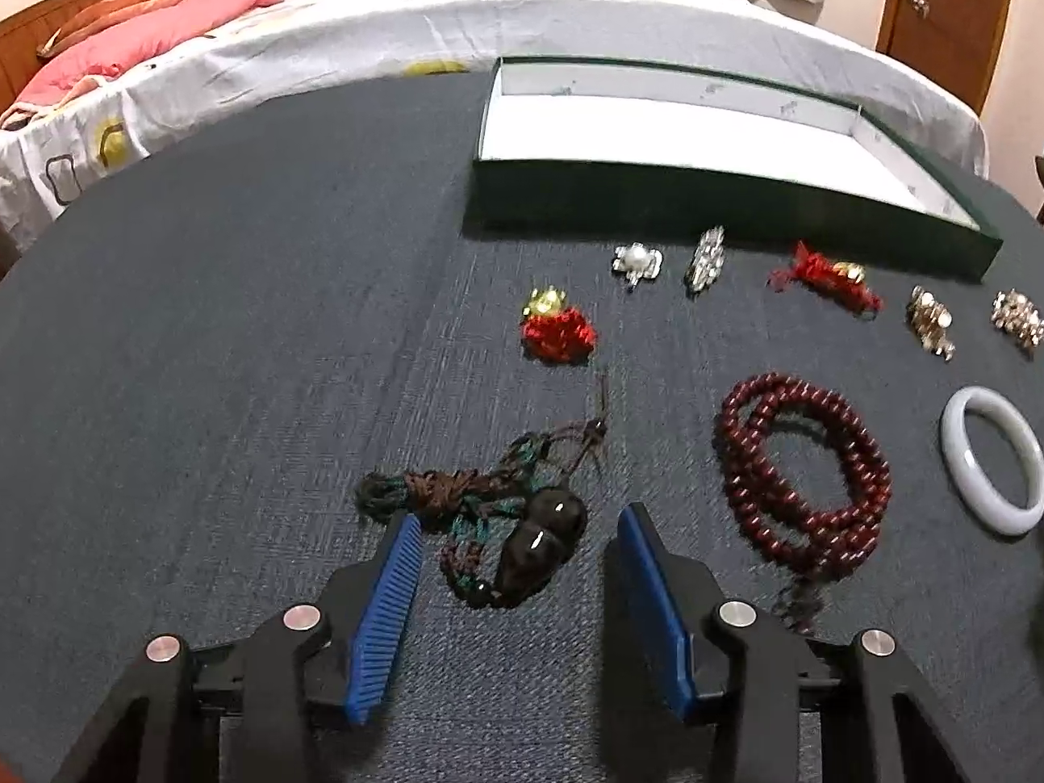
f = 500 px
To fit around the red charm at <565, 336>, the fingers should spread 0.7 in.
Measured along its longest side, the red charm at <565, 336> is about 0.9 in.
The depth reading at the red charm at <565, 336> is 6.4 in.
